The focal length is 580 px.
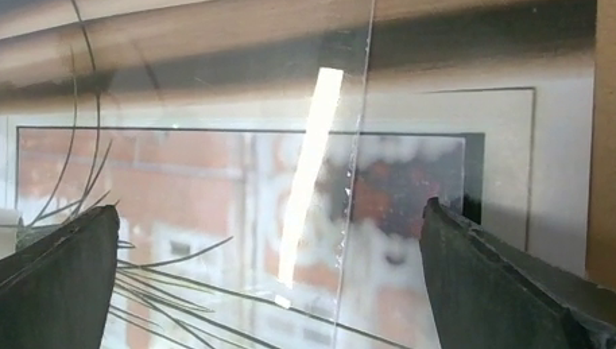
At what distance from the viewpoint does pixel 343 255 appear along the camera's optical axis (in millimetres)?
174

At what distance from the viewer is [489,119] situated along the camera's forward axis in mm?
146

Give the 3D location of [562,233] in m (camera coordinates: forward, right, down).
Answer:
(0.136, 0.057, 0.013)

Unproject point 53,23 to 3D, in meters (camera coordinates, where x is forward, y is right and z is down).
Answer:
(0.283, -0.129, -0.076)

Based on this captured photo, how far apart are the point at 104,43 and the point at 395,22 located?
14.9 centimetres

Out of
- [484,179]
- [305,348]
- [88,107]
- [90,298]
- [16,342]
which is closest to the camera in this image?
[16,342]

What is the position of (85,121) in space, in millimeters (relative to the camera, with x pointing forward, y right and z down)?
(266, -104, -25)

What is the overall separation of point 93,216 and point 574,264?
0.108m

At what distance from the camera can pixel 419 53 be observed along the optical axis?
157mm

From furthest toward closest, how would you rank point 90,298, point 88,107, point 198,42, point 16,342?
point 88,107 → point 198,42 → point 90,298 → point 16,342

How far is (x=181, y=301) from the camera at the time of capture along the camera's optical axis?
224 mm

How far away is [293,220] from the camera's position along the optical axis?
0.187m

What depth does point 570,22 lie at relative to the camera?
133 millimetres

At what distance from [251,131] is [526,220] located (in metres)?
0.094

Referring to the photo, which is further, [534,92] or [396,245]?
[396,245]

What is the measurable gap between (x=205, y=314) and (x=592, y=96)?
0.148 m

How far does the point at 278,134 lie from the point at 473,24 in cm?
7.1

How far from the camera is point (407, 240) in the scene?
0.527ft

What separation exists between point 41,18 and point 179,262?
0.527 ft

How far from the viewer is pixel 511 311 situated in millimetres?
95

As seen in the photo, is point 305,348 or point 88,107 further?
point 88,107

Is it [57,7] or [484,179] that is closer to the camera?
[484,179]

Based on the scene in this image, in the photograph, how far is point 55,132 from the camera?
28.5 cm
